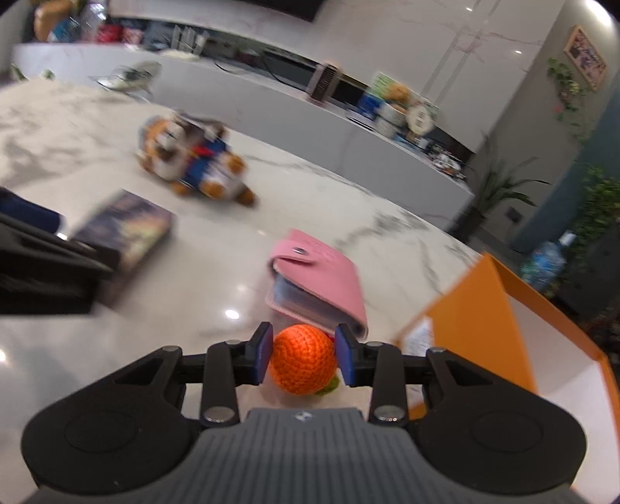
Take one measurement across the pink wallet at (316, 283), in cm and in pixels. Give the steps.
True size ≈ 7.5 cm
Endpoints: (269, 262), (363, 304)
Apparent size = √((363 - 269)² + (304 - 262)²) = 103 px
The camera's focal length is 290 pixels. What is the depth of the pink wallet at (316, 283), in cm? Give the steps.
Distance from the camera = focal length · true size / apparent size = 290 · 7.5 / 103 = 21.1 cm
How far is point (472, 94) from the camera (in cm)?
123.9
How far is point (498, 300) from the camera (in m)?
0.139
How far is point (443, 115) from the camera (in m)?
1.363
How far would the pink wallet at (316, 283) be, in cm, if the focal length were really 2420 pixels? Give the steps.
Distance from the camera = focal length · true size / apparent size = 2420 · 7.5 / 103 = 176.2 cm
